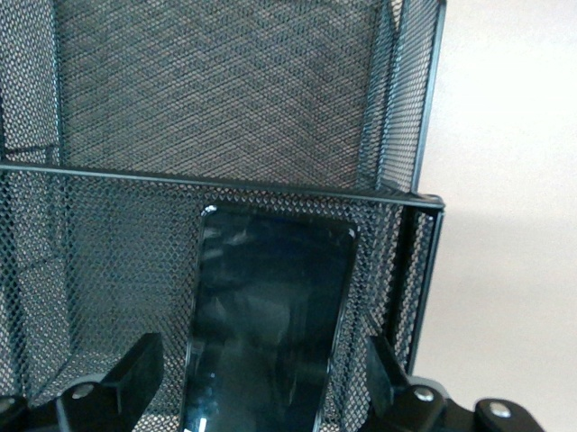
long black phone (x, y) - column 265, row 314
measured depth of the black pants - black pants not visible
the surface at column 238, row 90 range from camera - 27.1 cm
